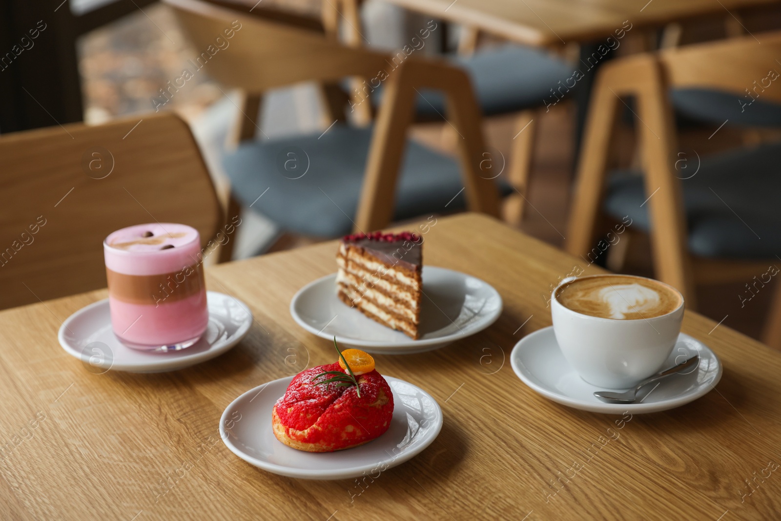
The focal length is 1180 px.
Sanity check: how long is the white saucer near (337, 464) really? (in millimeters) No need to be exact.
148 millimetres.

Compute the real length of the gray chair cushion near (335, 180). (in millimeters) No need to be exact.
446 millimetres.

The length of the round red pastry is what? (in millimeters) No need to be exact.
82 millimetres.

